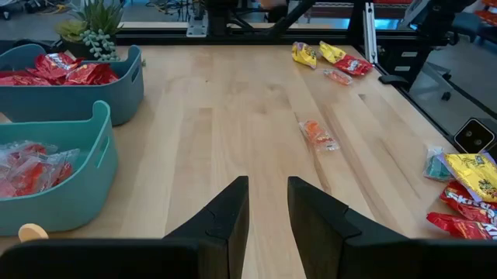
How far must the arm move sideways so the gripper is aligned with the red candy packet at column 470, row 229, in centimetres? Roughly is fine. It comes to 20 cm to the right.
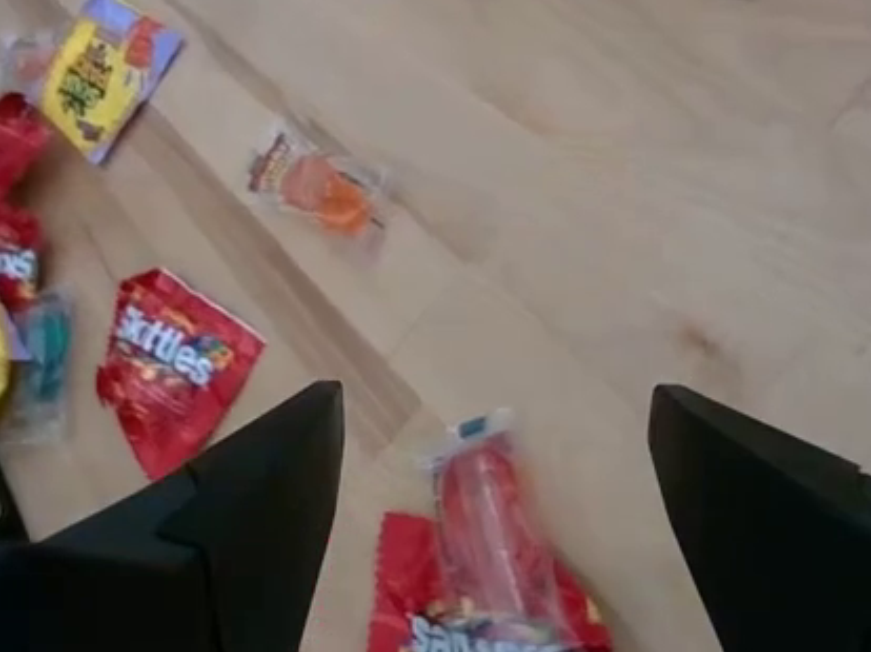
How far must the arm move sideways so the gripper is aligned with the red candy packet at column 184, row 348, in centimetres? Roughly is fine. It comes to 11 cm to the left.
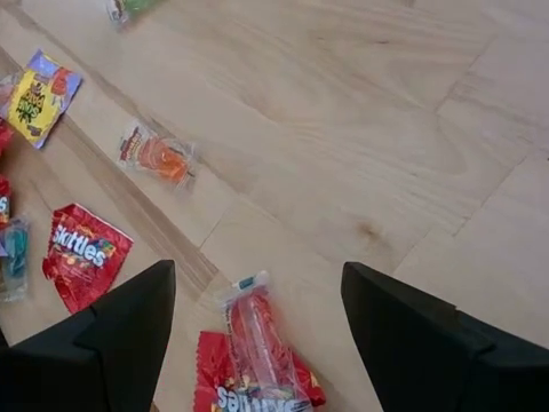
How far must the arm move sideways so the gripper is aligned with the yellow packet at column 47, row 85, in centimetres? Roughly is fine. It comes to 18 cm to the left.
